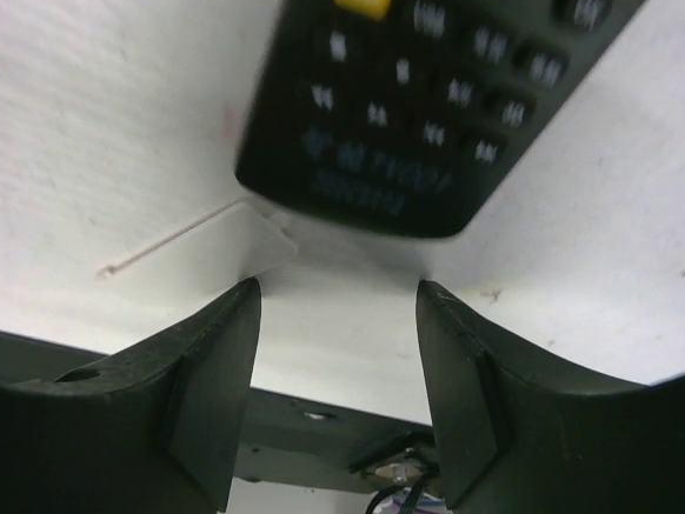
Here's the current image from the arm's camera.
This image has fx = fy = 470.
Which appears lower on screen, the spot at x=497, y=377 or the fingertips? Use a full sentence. The spot at x=497, y=377 is lower in the photo.
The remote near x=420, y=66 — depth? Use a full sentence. From where the picture was taken, the remote near x=420, y=66 is about 67 mm away.
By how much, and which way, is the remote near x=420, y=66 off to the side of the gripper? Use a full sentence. The sideways correction needed to align the end effector with the remote near x=420, y=66 is 14 mm to the right.
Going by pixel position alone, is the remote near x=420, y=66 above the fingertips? Yes.
